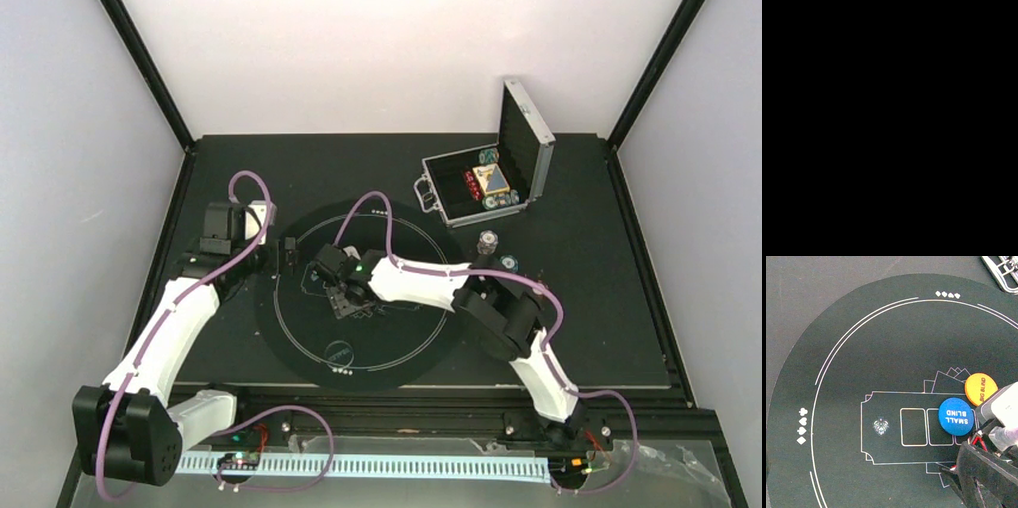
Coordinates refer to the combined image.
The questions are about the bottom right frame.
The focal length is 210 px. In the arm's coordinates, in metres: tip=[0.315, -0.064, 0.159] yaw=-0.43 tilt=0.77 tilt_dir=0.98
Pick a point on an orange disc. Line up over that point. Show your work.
Orange disc: at (981, 388)
Where the gripper would land: (844, 451)
Offset right in the picture ~ 0.184 m
Offset up in the picture ~ 0.082 m
Picture right, in the arm's axes = (cos(yaw), sin(yaw)) = (cos(-0.43), sin(-0.43)) = (0.909, -0.417)
Picture up, in the arm's axes = (-sin(yaw), cos(yaw)) = (0.417, 0.909)
Move = offset right * picture right + offset up * picture up = 0.184 * (0.909, -0.417) + 0.082 * (0.417, 0.909) = (0.201, -0.002) m
Target = tip + move = (0.315, -0.064) + (0.201, -0.002) = (0.516, -0.066) m
Distance to move = sqrt(0.201**2 + (-0.002)**2) = 0.201 m
Already lined up (within 0.02 m)? 0.201 >= 0.02, so no
